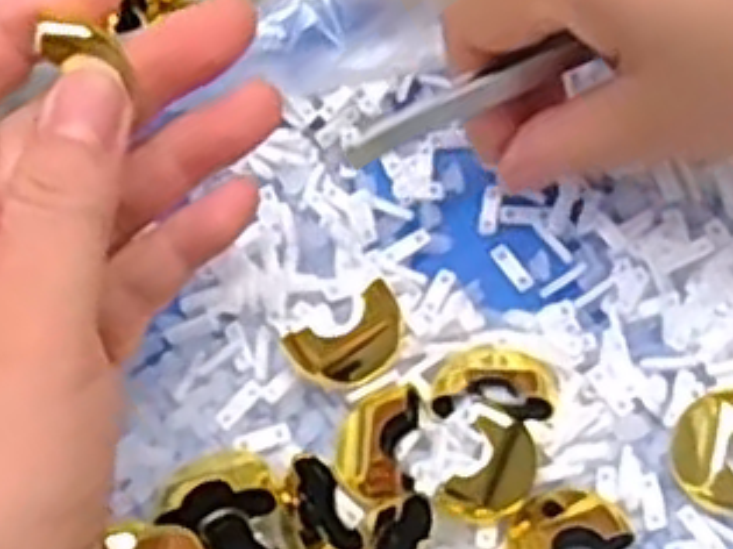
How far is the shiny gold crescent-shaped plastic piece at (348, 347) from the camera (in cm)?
32.6
